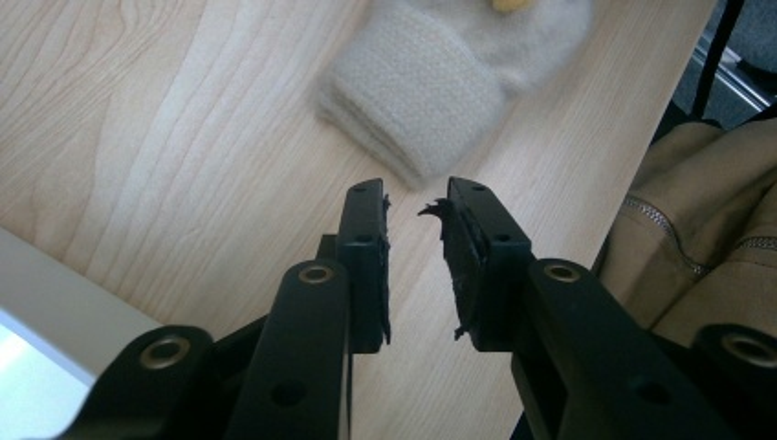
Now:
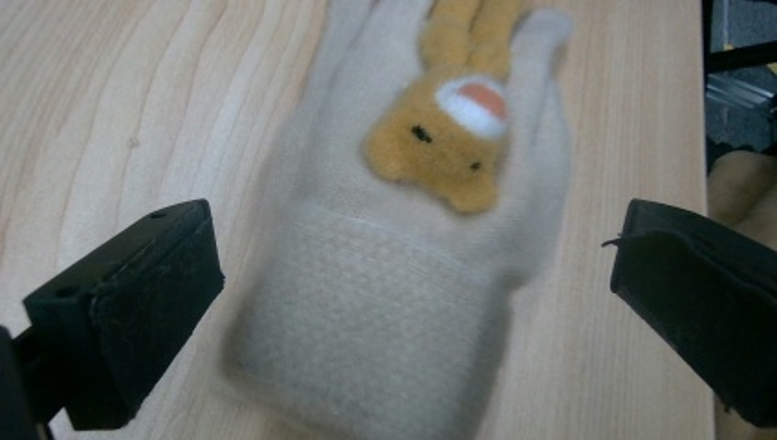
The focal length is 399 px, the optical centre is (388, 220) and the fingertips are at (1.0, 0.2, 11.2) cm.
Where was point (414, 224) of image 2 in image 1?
[454, 28]
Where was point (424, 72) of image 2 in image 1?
out of view
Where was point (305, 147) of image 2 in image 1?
out of view
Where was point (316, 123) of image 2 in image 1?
out of view
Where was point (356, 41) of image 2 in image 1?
out of view
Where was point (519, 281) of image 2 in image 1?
[515, 92]
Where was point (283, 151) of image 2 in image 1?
out of view
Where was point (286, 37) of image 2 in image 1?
out of view
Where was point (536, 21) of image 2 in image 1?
out of view
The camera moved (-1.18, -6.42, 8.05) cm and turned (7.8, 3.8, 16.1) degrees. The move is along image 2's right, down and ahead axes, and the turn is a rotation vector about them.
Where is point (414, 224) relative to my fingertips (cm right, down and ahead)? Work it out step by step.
Match in image 1: (454, 28)
Lens distortion: small
Corrected for the turn = (454, 28) rotated by (-7.8, -3.8, -16.1) degrees = (379, 85)
Disparity in y = 85 − 224 = -139 px
Pixels from centre = 85 − 220 = -135 px
Depth = (focal length × move down − pixels from centre × move ahead) / disparity = (399 × (-6.42) − (-135) × 8.05) / (-139) = (-2561.58 − (-1086.75)) / (-139) = -1474.83 / (-139) = 10.6 cm
Right of the camera = (x − centre x) × depth / focal length = (414 − 388) × 10.6 / 399 = 0.7 cm
Down from the camera = (y − centre y) × depth / focal length = (224 − 220) × 10.6 / 399 = 0.1 cm
From the fingertips = (right, down, depth) − fingertips = (0.7, 0.1, 10.6) − (1.0, 0.2, 11.2) = (-0.3, -0.1, -0.6) cm
Would closing now pinch that exact spot? yes
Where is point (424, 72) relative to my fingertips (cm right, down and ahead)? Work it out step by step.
Match in image 1: out of view, so can't triangulate
Depth ≈ 13.1 cm
Right of the camera = (x − centre x) × depth / focal length = (424 − 388) × 13.1 / 399 = 1.2 cm
Down from the camera = (y − centre y) × depth / focal length = (72 − 220) × 13.1 / 399 = -4.9 cm
From the fingertips = (right, down, depth) − fingertips = (1.2, -4.9, 13.1) − (1.0, 0.2, 11.2) = (0.2, -5.1, 1.9) cm
Would closing now pinch that exact spot? no
